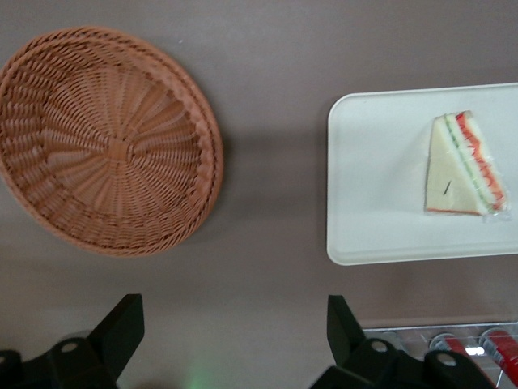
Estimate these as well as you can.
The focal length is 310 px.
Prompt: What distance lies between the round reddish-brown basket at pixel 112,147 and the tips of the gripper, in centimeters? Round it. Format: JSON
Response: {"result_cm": 36}

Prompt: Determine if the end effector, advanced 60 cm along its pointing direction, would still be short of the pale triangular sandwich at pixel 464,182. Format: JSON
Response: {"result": false}

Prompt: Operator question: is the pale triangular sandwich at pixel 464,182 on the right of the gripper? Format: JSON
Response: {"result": true}

